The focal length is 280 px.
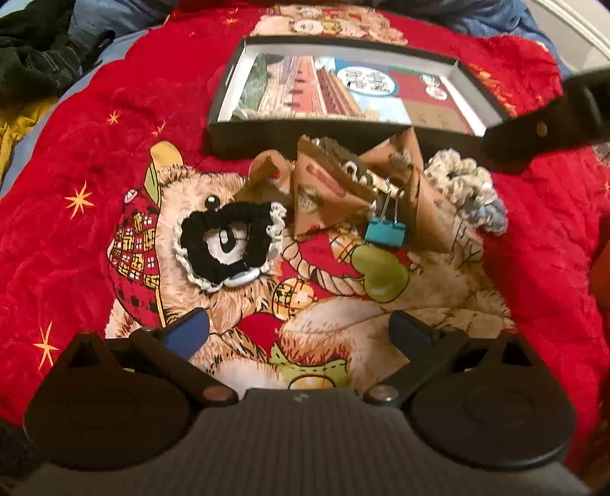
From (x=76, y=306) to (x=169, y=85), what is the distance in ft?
0.876

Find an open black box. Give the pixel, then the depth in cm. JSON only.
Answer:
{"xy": [343, 91], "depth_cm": 28.3}

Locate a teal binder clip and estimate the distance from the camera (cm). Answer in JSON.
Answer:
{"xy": [385, 228], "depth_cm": 18.5}

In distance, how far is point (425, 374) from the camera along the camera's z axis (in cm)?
6.6

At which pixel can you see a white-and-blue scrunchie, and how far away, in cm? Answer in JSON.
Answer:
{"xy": [469, 194], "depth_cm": 18.3}

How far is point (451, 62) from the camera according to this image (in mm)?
321

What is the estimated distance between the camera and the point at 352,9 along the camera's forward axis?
494 mm

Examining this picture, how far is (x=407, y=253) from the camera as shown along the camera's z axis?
0.592ft

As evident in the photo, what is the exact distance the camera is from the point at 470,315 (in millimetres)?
160

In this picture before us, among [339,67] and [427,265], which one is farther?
[339,67]

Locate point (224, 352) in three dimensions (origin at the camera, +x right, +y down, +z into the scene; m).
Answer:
(-0.043, 0.062, 0.148)

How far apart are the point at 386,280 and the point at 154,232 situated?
0.159 m

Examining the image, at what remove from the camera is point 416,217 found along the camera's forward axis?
6.66 inches

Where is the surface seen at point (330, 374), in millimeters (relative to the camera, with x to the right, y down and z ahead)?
(16, 73, 145)

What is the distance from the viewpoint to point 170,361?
7.3cm

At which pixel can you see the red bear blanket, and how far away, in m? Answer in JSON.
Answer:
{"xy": [76, 152], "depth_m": 0.207}

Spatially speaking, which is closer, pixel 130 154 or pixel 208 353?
pixel 208 353

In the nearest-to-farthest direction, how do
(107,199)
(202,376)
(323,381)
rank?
(202,376), (323,381), (107,199)

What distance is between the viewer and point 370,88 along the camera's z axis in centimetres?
29.2

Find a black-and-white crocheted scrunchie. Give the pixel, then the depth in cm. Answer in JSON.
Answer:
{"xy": [225, 244], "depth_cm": 18.3}

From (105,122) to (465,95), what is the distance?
1.532 feet

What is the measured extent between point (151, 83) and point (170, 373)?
1.143 ft
